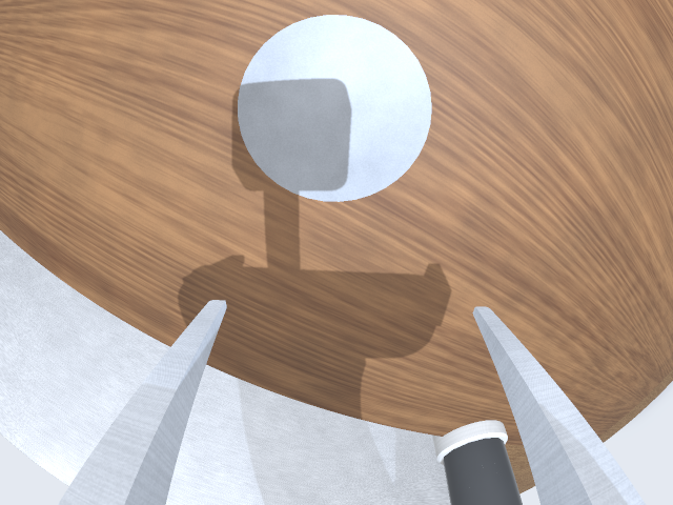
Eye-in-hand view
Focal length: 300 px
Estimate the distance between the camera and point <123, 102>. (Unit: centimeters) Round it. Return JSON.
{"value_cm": 13}
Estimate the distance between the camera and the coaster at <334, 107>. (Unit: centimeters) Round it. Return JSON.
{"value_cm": 13}
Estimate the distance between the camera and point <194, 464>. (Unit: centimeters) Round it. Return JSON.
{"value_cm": 35}
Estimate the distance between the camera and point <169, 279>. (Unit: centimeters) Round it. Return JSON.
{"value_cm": 19}
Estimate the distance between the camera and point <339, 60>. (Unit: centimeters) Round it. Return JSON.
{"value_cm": 12}
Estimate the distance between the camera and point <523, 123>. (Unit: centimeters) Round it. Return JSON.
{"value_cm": 13}
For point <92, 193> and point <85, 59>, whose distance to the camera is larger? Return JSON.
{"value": "point <92, 193>"}
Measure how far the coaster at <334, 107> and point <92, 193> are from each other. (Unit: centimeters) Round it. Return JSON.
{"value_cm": 17}
